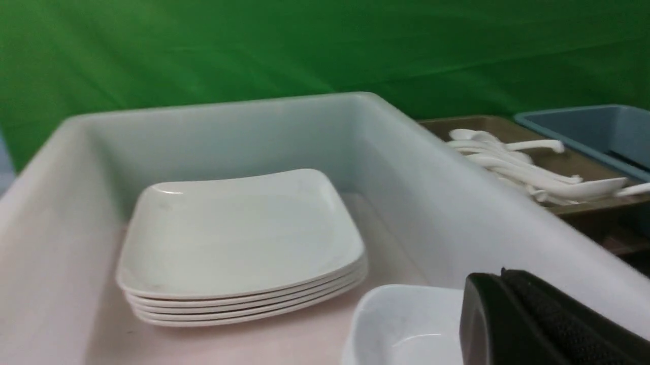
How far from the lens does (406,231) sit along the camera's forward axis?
513 mm

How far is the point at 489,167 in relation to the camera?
52.0 centimetres

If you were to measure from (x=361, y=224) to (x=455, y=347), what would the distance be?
0.258 meters

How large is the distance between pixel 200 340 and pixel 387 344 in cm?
17.3

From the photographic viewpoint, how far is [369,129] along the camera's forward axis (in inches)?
23.30

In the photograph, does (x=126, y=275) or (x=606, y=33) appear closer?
(x=126, y=275)

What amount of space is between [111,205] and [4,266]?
10.16 inches

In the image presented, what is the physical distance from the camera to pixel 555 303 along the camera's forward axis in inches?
3.99

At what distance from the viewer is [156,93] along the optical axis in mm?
597

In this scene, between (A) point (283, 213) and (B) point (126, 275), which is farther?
(A) point (283, 213)

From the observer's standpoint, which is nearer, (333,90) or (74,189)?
(74,189)

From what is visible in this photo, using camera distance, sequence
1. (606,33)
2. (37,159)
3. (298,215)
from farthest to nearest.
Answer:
(606,33), (298,215), (37,159)

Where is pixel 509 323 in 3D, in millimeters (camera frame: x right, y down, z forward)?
(37, 28, 95)

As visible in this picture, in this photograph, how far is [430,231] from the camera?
46.0 centimetres

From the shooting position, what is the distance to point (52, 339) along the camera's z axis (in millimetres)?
350

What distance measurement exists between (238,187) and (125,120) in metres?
0.159

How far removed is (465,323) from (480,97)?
65.9 centimetres

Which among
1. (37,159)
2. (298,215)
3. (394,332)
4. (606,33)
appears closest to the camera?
(394,332)

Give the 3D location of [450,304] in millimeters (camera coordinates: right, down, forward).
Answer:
(95, 90, 353)

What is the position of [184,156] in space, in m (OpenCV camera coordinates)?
(-0.186, -0.041, 0.597)

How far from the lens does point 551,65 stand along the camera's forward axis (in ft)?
2.382

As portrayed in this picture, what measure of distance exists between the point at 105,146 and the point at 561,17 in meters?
0.672

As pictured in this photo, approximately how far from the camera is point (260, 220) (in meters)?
0.537
